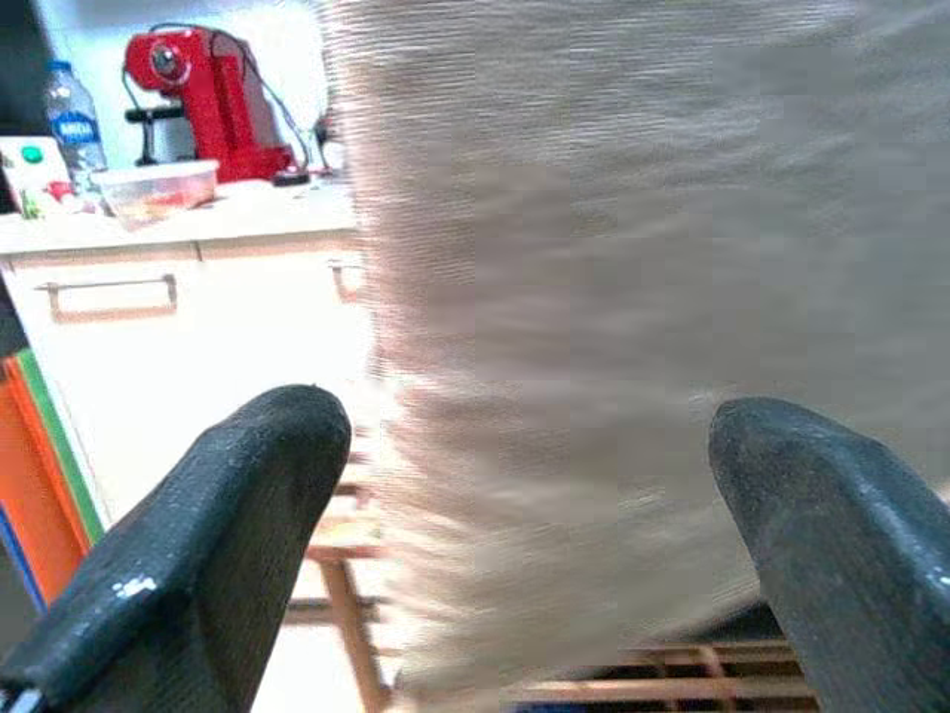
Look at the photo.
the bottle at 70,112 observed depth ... 87.6cm
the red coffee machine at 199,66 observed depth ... 95.2cm
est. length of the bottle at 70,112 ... 20.0cm
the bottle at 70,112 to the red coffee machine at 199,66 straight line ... 20.0cm
